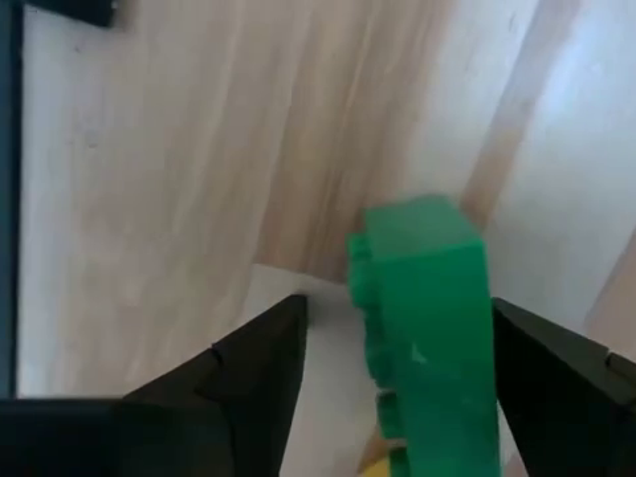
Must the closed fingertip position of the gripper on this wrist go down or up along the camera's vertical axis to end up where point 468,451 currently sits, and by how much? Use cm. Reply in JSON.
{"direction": "down", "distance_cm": 2.3}

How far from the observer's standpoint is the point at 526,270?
0.10 metres

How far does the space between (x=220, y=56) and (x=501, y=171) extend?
0.206 feet

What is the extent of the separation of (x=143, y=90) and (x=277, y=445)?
75 mm

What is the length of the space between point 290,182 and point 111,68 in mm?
41

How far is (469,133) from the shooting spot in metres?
0.09

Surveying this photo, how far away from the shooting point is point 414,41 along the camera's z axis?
8.3 centimetres

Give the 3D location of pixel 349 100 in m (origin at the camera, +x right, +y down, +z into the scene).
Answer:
(0.006, -0.028, 0.088)

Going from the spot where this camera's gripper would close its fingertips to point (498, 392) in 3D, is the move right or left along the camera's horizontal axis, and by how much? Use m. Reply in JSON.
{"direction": "right", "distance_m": 0.020}

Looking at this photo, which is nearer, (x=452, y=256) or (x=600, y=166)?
(x=452, y=256)

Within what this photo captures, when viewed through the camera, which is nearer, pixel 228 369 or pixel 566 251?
pixel 228 369

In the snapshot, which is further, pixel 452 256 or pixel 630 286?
pixel 630 286

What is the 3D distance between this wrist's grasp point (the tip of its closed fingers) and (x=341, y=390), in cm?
2.6

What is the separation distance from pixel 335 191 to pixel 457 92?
33 millimetres

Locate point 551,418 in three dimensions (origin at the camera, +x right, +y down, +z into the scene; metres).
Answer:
(0.041, 0.031, 0.071)

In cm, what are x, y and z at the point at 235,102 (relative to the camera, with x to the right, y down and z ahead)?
(-1.7, -2.8, 8.9)

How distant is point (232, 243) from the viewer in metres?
0.10

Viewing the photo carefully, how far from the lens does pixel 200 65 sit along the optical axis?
0.09 m

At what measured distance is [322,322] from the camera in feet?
0.35

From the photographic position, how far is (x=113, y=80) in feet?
0.29

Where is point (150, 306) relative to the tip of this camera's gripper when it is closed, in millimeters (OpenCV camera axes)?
(-60, -2, 0)

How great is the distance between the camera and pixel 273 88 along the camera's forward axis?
3.45 inches

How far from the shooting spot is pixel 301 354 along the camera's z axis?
100 millimetres
